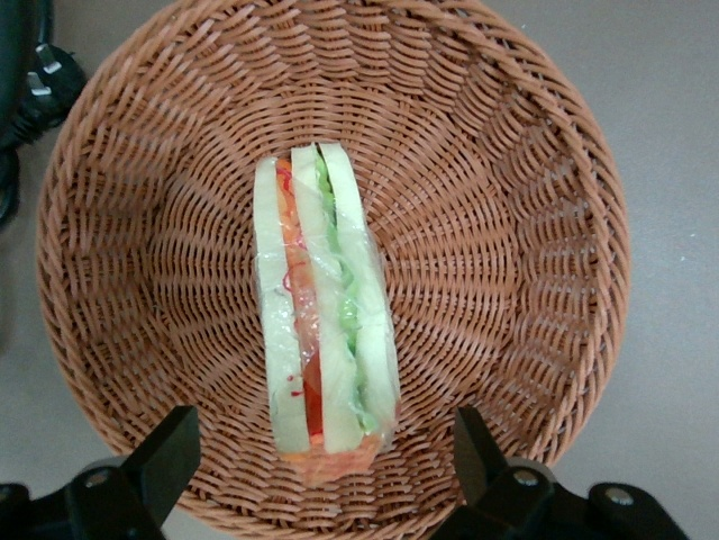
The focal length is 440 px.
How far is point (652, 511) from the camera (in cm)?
9.2
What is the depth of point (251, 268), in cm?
25.5
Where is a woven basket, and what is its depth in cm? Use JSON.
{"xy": [490, 186], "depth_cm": 23.8}
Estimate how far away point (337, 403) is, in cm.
14.9
